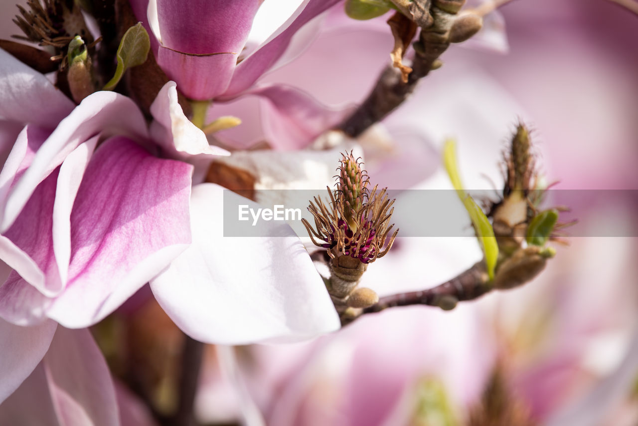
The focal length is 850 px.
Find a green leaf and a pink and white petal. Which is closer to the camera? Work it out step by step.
Green leaf: at (472, 210), depth ≈ 24.9 cm
Pink and white petal: at (242, 282), depth ≈ 22.1 cm
Compare the depths: 22.1 < 24.9
Answer: pink and white petal
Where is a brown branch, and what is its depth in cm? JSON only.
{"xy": [437, 294], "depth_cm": 25.6}
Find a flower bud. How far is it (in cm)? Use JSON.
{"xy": [79, 70], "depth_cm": 22.7}
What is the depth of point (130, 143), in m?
0.247
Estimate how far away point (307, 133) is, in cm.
30.6
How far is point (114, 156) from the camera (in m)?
0.238
